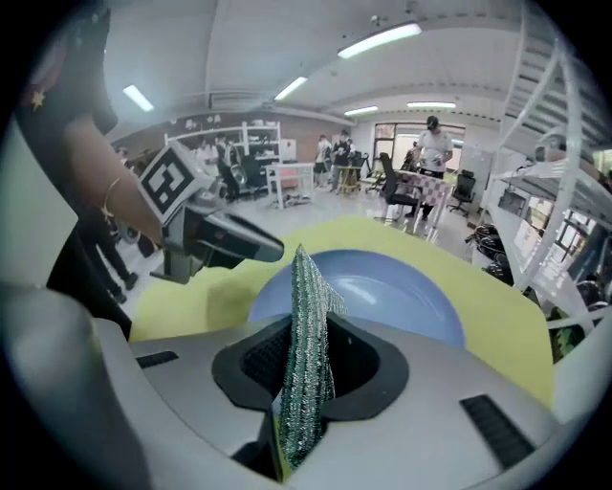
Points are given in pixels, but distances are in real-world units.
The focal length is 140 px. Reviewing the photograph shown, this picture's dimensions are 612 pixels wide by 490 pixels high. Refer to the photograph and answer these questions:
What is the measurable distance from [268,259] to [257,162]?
458.2 cm

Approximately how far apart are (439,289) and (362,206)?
320.6 centimetres

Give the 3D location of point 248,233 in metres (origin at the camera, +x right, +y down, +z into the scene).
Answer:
(-0.080, -0.013, 0.168)

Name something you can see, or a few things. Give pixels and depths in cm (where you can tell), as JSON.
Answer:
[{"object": "plate", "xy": [392, 287], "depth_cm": 21.9}, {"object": "scrubber", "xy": [306, 315]}]

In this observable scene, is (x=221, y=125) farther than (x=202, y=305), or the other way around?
(x=221, y=125)

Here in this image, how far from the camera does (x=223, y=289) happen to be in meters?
0.223

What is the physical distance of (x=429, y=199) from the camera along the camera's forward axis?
1.560 metres

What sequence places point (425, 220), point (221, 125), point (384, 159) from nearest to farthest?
point (384, 159), point (425, 220), point (221, 125)

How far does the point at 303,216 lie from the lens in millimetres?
2582

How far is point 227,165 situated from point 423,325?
4.670 m

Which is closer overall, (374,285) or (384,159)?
(374,285)

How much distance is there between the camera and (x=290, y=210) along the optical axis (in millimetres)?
2871

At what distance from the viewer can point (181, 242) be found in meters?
0.134

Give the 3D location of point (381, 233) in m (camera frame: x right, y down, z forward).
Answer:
(0.189, -0.032, 0.381)

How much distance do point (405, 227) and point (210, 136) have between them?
4.949 m

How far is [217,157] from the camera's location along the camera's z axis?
10.270ft

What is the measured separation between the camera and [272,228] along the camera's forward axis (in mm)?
2232

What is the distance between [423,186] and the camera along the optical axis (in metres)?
1.580
